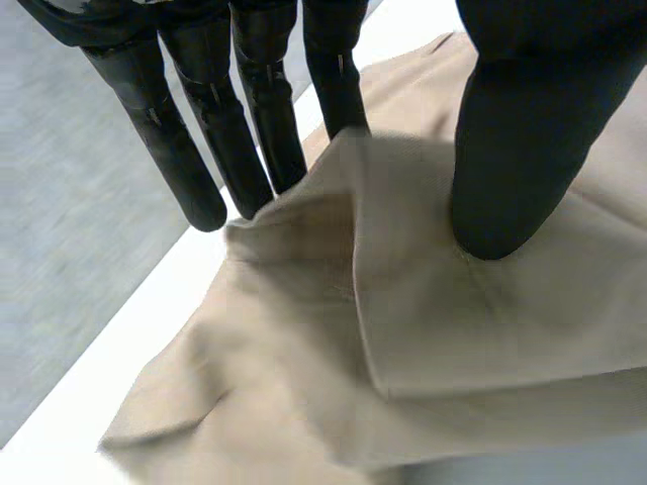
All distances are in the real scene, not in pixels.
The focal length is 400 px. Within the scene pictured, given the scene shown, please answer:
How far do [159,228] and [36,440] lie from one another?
31.3 cm

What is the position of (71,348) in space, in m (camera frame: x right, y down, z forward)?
(-0.373, 0.151, 0.580)

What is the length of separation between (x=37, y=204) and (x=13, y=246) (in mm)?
63

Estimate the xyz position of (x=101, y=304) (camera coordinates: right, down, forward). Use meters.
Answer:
(-0.334, 0.088, 0.591)

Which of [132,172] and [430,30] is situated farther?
[132,172]

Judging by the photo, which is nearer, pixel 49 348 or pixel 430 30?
pixel 430 30

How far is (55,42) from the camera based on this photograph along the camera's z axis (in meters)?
0.510

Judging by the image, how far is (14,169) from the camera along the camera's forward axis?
510 millimetres

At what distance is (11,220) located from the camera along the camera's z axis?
0.517 metres

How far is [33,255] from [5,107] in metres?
0.191

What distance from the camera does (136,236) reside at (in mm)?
601

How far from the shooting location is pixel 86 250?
0.568 metres

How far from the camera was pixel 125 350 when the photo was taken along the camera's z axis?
0.476 meters

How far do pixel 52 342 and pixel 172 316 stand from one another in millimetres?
261

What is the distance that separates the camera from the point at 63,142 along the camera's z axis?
0.532 m

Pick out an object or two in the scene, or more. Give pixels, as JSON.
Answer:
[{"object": "shorts", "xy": [334, 232]}]

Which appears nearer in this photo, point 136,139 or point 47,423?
point 47,423

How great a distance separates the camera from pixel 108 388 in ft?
1.426
